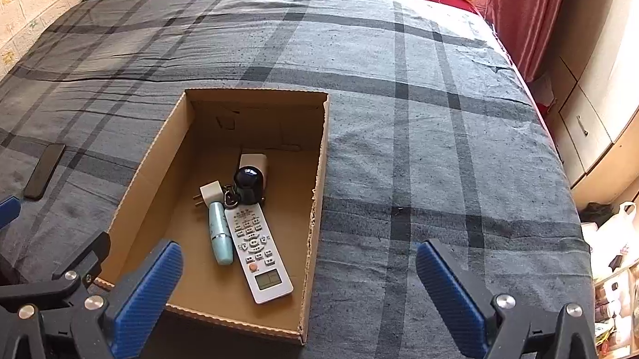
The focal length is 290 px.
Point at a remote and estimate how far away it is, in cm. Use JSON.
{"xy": [266, 275], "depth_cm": 31.4}
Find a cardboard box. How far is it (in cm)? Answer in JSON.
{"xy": [197, 146], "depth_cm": 45.1}
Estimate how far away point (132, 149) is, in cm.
47.7
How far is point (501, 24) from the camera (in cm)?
92.8
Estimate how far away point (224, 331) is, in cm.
28.4
